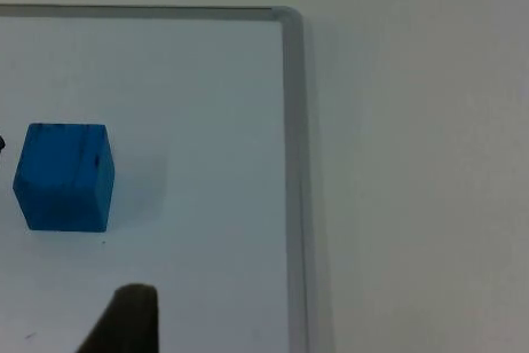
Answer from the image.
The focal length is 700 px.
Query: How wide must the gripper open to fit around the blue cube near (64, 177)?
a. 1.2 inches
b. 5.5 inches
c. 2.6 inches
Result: c
